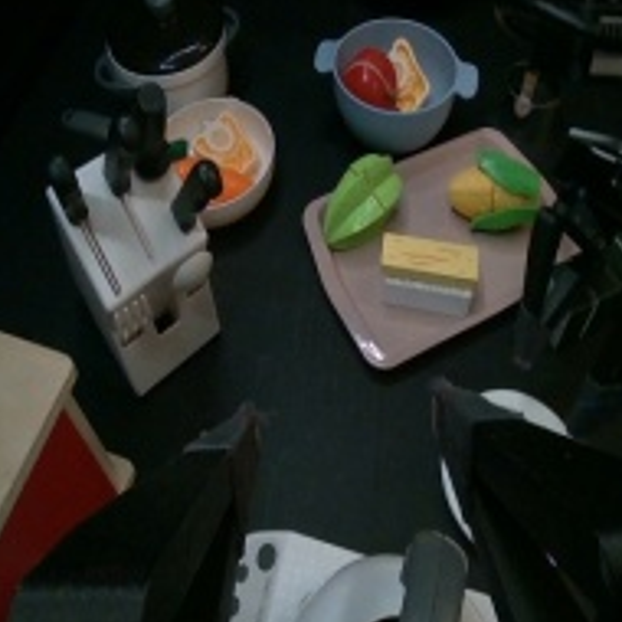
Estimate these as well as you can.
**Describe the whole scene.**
Toy kitchen items are laid out on a dark surface, seen from above between the gripper's fingers. A pinkish tray holds toy food, with a blue-grey bowl of more toy food behind it. On the left are a white block holding black-handled utensils, a light bowl with orange pieces, and a pot with a dark lid.

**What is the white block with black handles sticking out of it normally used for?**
Storing kitchen knives

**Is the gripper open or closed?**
The gripper is open.

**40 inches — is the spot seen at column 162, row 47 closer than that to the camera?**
Yes

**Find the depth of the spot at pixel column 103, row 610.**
2.8 inches

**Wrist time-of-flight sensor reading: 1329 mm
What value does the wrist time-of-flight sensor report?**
The wrist time-of-flight sensor reports 1329 mm.

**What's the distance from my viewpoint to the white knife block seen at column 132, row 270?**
12.0 inches

